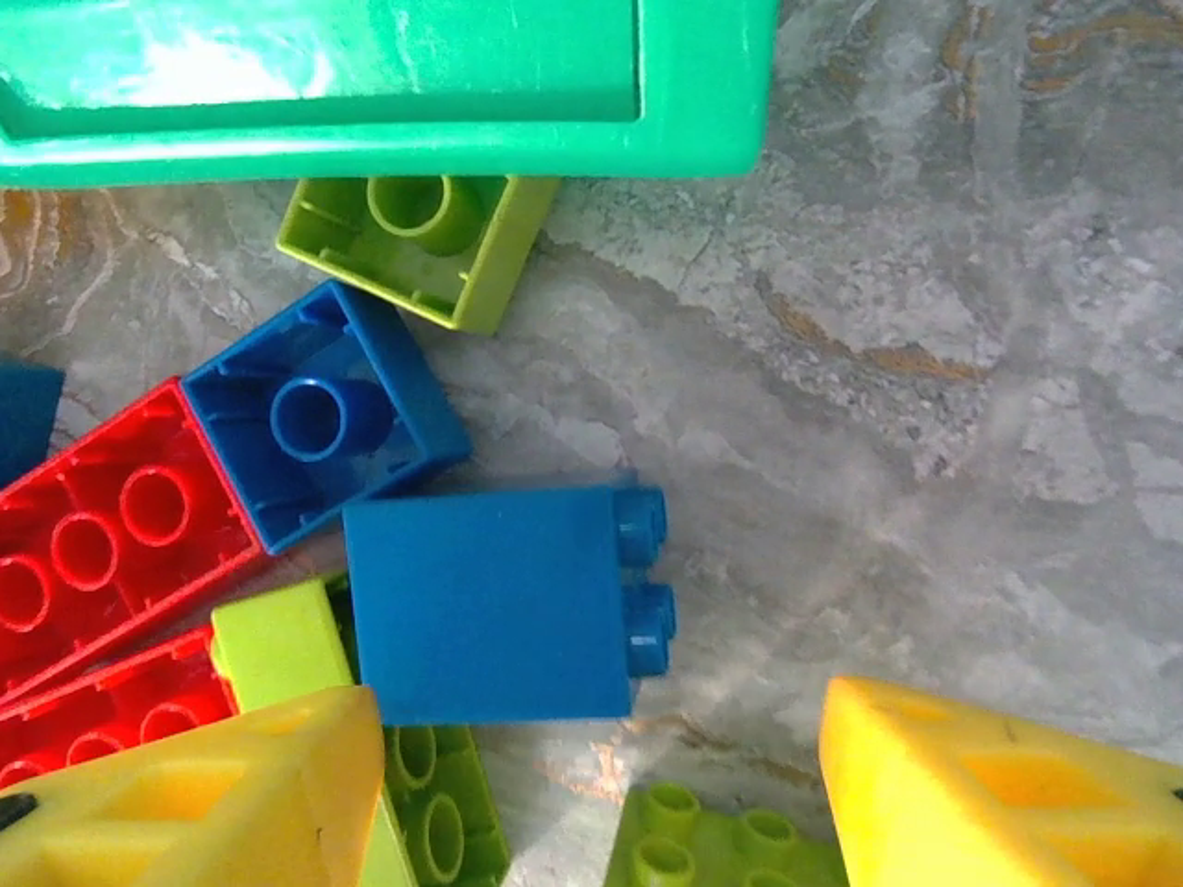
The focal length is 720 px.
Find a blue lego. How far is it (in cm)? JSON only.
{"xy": [322, 411], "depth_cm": 11.8}
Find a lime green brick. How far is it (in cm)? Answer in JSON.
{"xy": [437, 244], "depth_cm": 11.2}
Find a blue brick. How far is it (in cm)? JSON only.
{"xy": [30, 387], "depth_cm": 13.9}
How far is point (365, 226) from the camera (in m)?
0.12
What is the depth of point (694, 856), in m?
0.11
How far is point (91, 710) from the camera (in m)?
0.12
